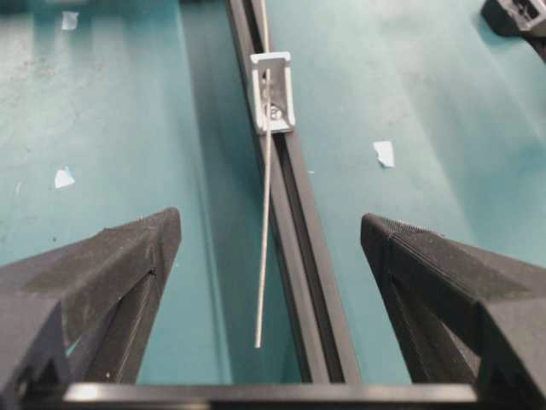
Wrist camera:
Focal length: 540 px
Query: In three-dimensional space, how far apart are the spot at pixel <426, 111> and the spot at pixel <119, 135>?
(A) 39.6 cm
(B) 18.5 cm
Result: (B) 18.5 cm
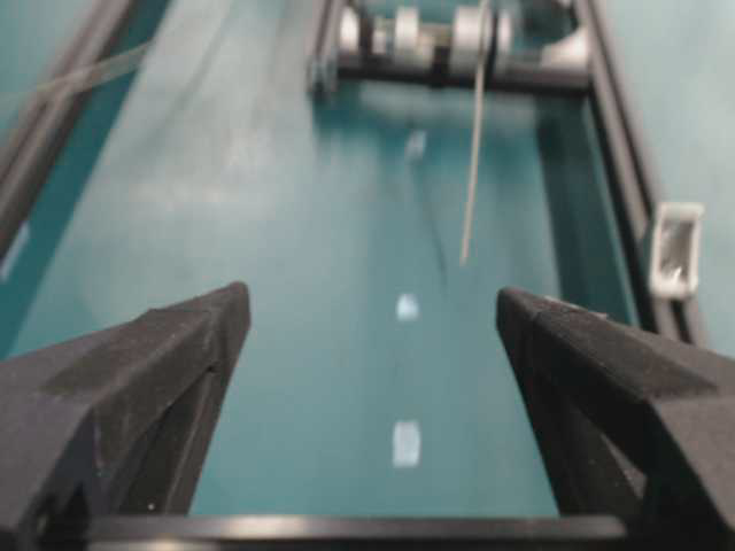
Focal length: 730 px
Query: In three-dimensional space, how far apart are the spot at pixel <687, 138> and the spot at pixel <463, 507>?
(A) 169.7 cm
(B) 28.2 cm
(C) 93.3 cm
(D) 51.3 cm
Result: (B) 28.2 cm
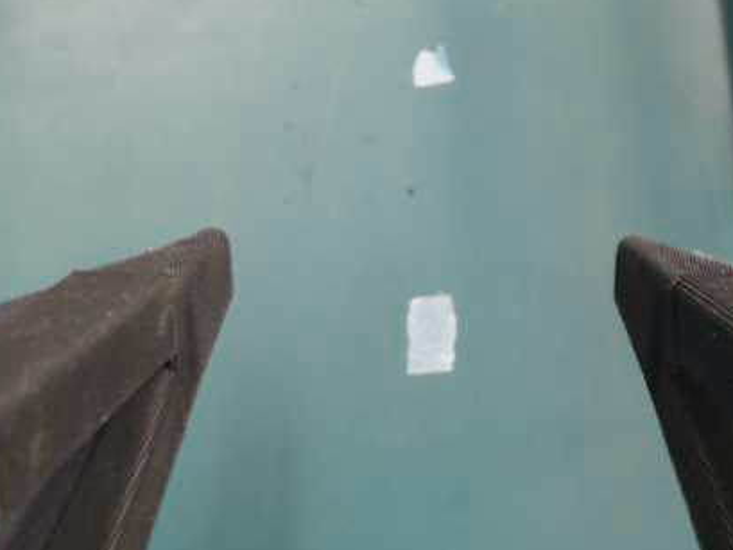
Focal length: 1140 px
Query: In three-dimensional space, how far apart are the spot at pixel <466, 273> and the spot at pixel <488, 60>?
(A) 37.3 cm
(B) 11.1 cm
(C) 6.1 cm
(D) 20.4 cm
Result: (C) 6.1 cm
